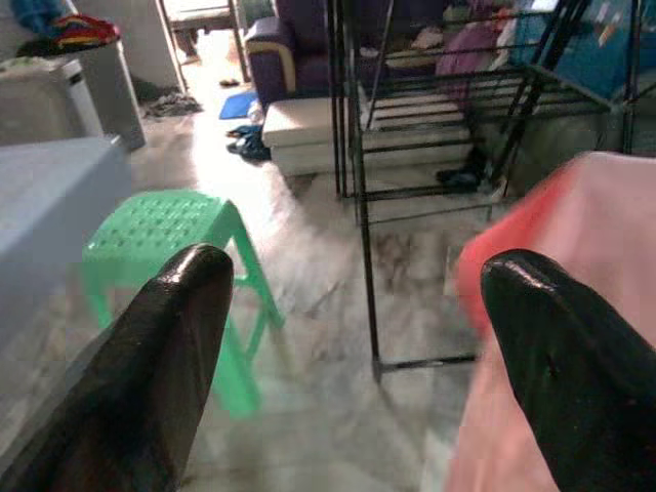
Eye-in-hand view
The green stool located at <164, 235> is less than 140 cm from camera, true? yes
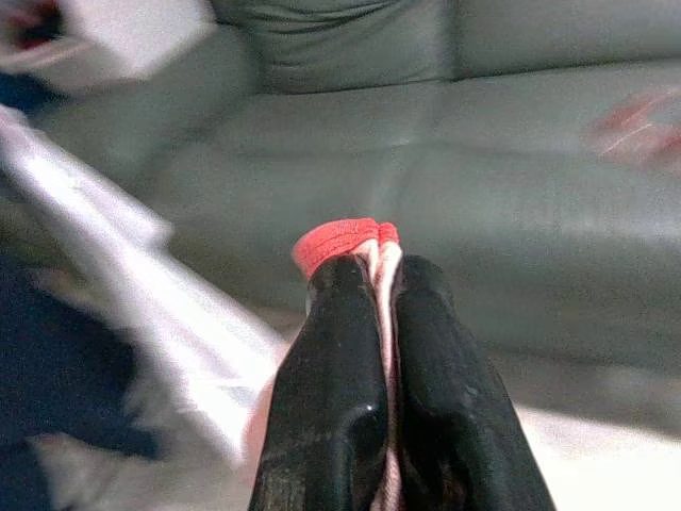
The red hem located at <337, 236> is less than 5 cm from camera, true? no
